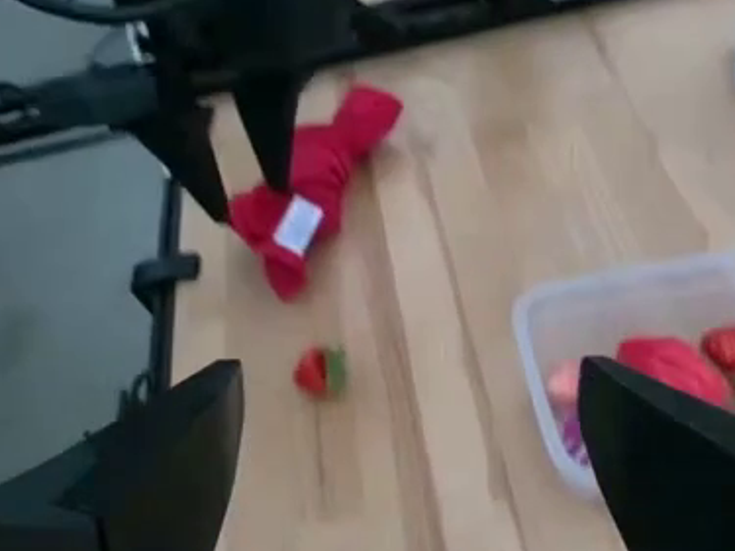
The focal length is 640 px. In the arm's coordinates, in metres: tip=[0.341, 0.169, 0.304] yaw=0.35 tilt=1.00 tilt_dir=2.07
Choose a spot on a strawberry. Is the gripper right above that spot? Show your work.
Strawberry: at (730, 342)
Spot straight below the gripper: below the image
Error right in the image ≈ 0.167 m
Error up in the image ≈ 0.149 m
Image right, in the arm's axes = (cos(yaw), sin(yaw)) = (cos(0.35), sin(0.35)) = (0.939, 0.343)
Image up, in the arm's axes = (-sin(yaw), cos(yaw)) = (-0.343, 0.939)
Move = error right · image right + error up · image up = 0.167 · (0.939, 0.343) + 0.149 · (-0.343, 0.939) = (0.106, 0.197) m
Target = tip + move = (0.341, 0.169) + (0.106, 0.197) = (0.447, 0.366) m
Length of the move = √(0.106² + 0.197²) = 0.224 m
Lined up (within 0.02 m)? 0.224 ≥ 0.02, so no
